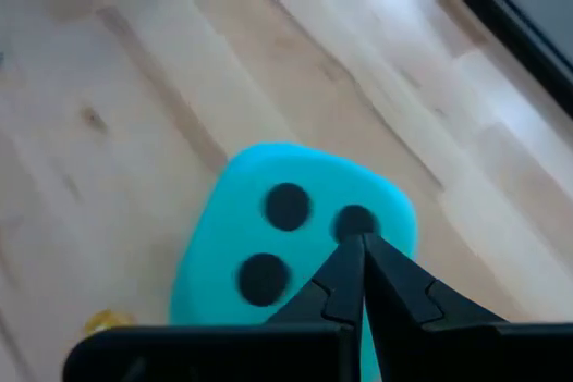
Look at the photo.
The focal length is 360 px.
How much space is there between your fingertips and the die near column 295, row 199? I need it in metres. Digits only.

0.032

